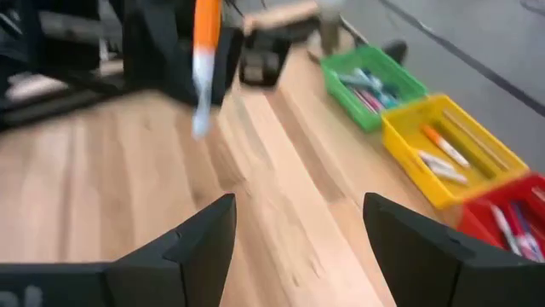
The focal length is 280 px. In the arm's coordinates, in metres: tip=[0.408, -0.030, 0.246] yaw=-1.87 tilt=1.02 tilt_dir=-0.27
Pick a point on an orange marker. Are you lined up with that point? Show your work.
Orange marker: pixel (432, 135)
Where the gripper would land if it went straight down: below the image
Offset right in the image ~ 0.228 m
Offset up in the image ~ 0.238 m
Image right, in the arm's axes = (cos(yaw), sin(yaw)) = (cos(-1.87), sin(-1.87)) = (-0.295, -0.956)
Image up, in the arm's axes = (-sin(yaw), cos(yaw)) = (0.956, -0.295)
Move = offset right * image right + offset up * image up = 0.228 * (-0.295, -0.956) + 0.238 * (0.956, -0.295) = (0.160, -0.288) m
Goal = tip + move = (0.408, -0.030) + (0.160, -0.288) = (0.568, -0.318) m
Length of the move = sqrt(0.160**2 + (-0.288)**2) = 0.329 m
Lined up (within 0.02 m)? 0.329 >= 0.02, so no
